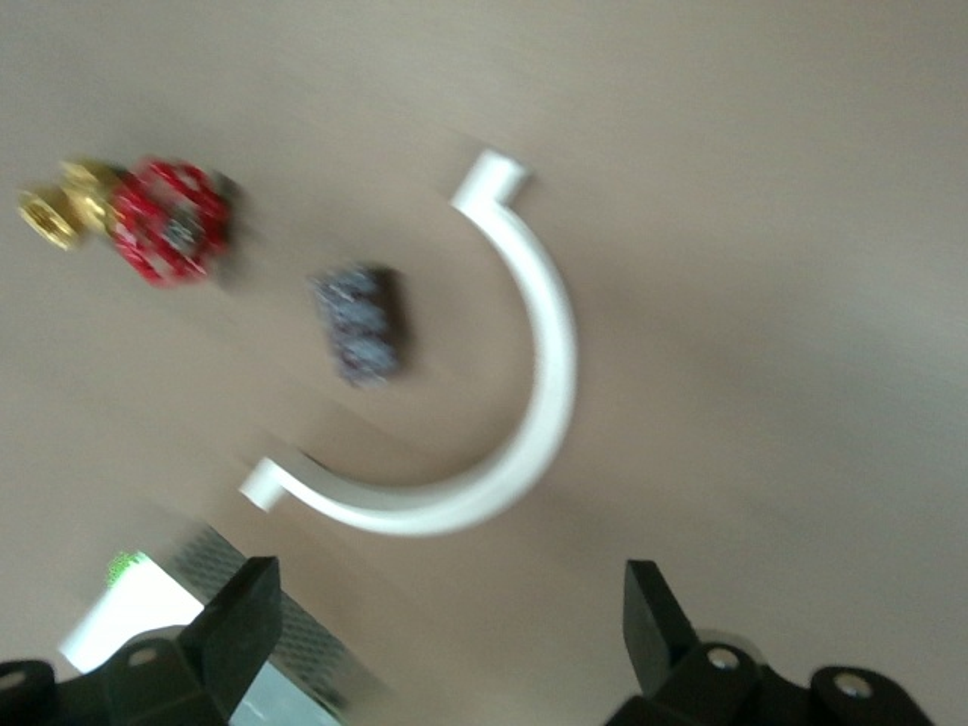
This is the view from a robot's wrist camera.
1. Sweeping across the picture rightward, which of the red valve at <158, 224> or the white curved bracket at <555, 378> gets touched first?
the red valve
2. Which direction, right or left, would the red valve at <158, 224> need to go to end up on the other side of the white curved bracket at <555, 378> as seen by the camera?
right
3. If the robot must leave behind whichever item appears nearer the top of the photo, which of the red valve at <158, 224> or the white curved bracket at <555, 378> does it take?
the white curved bracket
